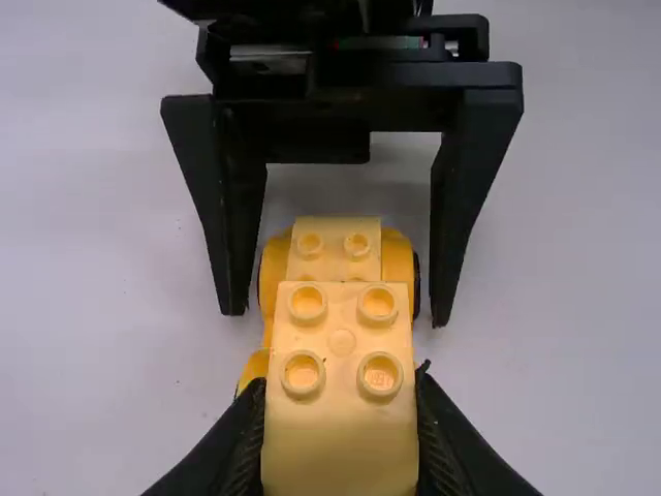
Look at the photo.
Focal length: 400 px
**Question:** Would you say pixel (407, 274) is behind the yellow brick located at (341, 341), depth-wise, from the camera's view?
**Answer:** Yep.

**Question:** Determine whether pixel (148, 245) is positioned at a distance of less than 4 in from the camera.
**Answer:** Nope.

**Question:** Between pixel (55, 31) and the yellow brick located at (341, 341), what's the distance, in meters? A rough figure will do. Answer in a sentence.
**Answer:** The vector from pixel (55, 31) to the yellow brick located at (341, 341) has a length of 0.37 m.

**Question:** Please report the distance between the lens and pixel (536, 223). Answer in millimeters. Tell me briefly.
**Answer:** In camera coordinates, pixel (536, 223) has a depth of 190 mm.

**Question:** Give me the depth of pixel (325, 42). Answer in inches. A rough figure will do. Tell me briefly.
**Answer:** The range from the camera to pixel (325, 42) is 5 in.

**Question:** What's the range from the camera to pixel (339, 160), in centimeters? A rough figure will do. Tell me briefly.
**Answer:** Pixel (339, 160) sits 18 cm from the camera.

